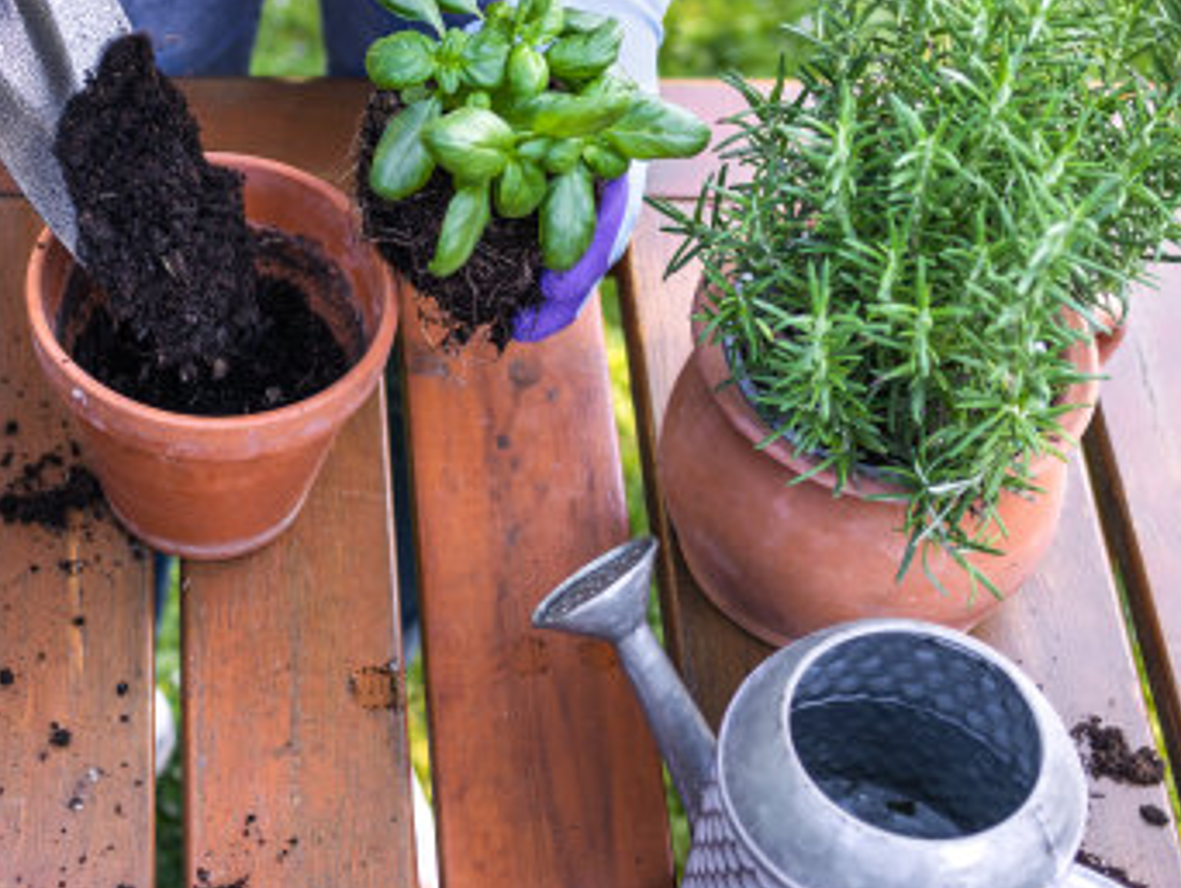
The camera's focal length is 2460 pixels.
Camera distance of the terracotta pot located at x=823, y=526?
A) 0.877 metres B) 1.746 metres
A
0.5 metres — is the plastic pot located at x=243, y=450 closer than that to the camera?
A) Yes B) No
B
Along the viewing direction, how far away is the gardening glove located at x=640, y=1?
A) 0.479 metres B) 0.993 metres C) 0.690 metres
B
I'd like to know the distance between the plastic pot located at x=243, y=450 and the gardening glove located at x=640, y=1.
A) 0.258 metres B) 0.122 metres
A
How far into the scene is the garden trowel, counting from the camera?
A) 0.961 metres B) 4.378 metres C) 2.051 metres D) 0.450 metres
A
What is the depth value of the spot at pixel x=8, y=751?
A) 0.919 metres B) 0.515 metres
A
